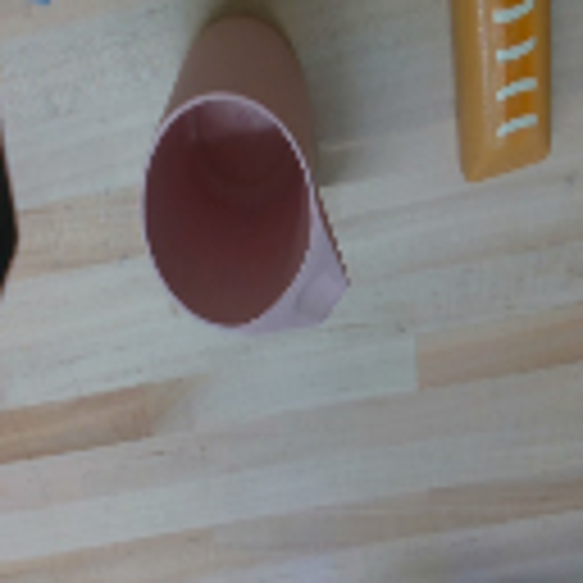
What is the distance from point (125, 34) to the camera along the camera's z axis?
1.056ft

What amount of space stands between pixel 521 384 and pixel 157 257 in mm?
269

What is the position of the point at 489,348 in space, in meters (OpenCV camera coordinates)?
(0.135, 0.030, 0.387)

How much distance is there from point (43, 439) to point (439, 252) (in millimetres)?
300

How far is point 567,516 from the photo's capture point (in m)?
0.44

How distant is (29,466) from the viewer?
1.396 feet

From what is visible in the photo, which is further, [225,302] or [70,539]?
[70,539]

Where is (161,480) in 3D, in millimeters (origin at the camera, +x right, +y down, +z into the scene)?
(-99, 108, 429)

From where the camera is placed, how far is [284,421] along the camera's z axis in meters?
0.41

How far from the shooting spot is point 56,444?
0.42 m

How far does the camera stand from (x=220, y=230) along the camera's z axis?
0.32m

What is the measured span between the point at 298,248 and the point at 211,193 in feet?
0.27

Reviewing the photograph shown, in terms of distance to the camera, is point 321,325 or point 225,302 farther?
point 321,325

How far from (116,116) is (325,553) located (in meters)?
0.29

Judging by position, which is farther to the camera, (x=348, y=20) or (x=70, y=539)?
(x=70, y=539)

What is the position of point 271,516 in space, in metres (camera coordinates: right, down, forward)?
(-0.017, 0.133, 0.441)

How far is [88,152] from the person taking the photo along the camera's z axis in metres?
0.34

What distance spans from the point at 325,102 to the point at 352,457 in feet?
0.66

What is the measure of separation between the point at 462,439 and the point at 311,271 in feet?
0.68

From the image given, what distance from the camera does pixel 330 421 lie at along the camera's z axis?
1.342 feet

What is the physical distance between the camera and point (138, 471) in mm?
426
